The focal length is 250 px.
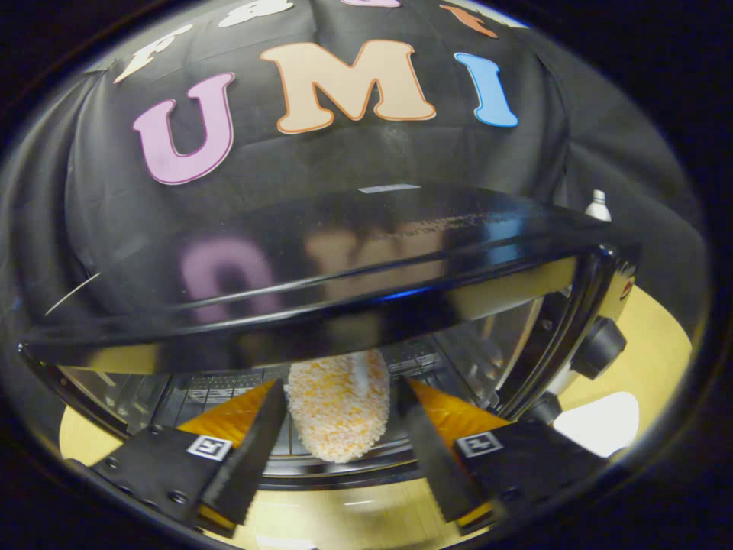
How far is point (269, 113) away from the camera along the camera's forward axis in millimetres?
383

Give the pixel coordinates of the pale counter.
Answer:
(647, 344)

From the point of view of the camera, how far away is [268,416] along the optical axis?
0.09m

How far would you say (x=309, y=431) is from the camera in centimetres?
8.8

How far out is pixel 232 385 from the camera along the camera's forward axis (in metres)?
0.18

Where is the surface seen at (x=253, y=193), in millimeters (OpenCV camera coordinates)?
(-235, -202, 469)

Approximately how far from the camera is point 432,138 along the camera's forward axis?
47.9 cm

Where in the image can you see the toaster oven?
[325, 306]

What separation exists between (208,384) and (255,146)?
1.625 ft

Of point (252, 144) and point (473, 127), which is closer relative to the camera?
point (252, 144)

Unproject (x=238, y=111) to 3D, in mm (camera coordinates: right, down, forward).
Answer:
(-255, -402, 361)

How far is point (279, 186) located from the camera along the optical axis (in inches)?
18.66

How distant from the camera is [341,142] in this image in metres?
0.45

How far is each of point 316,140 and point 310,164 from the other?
62 mm

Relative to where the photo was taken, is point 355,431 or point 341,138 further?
point 341,138

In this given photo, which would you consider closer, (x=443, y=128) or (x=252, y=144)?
(x=252, y=144)

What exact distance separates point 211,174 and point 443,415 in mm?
587

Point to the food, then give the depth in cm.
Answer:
(340, 415), 9.0 cm

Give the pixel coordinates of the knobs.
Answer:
[596,347]

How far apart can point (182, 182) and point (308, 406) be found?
582 millimetres

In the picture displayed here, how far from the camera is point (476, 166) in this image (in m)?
0.53
